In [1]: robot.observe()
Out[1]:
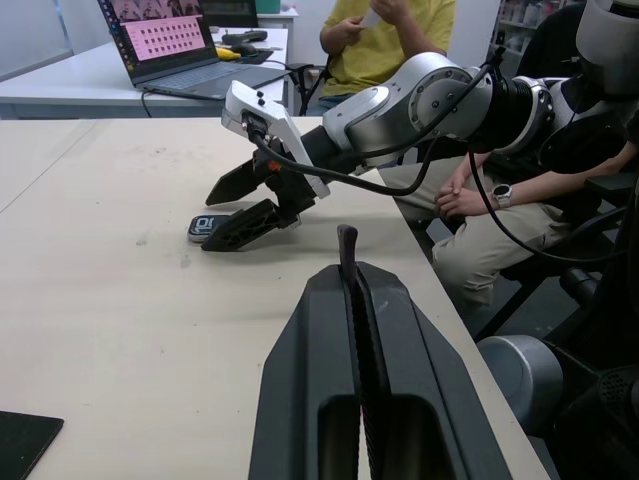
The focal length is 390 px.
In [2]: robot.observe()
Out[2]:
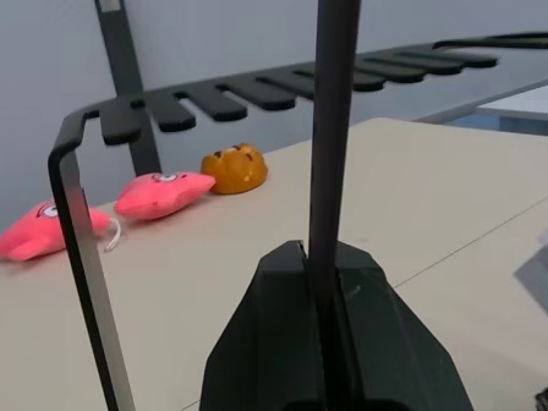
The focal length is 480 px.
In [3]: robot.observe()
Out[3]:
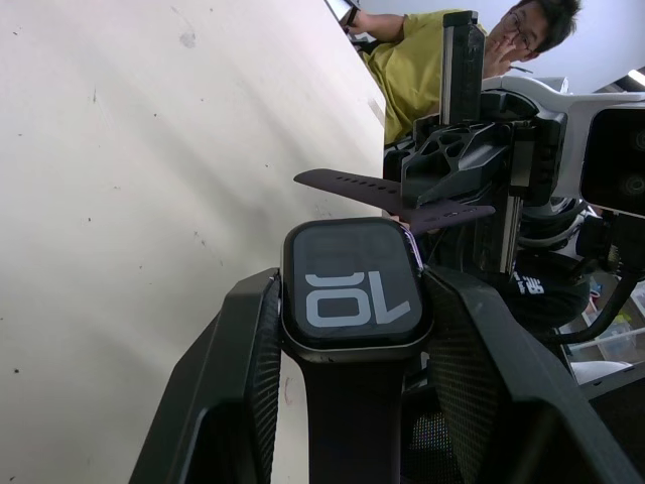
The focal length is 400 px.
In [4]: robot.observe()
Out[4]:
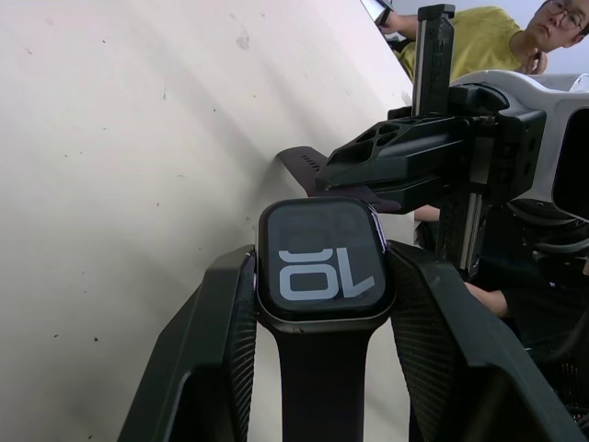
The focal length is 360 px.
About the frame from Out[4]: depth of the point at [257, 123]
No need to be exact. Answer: It's roughly 23 centimeters from the lens.
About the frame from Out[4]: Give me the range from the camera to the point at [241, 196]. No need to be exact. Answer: Estimated at 20 centimeters.
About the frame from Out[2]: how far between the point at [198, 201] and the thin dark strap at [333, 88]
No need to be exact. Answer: Best guess: 54 centimeters.
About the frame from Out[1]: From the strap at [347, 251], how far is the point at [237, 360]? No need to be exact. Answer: Close to 18 centimeters.
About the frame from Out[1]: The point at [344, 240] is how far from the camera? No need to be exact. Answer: 9 centimeters from the camera.
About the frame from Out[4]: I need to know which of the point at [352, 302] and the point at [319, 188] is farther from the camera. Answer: The point at [319, 188] is further.
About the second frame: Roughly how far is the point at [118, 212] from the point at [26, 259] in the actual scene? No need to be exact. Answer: It comes to 10 centimeters.
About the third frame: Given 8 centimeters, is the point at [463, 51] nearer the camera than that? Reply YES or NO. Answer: NO
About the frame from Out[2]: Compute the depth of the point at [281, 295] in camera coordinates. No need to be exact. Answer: The point at [281, 295] sits about 7 centimeters away.
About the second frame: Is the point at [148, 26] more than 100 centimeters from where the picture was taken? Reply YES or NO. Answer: NO
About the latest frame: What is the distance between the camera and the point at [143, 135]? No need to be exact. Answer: The depth is 16 centimeters.
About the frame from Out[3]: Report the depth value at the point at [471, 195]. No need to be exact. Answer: Approximately 15 centimeters.
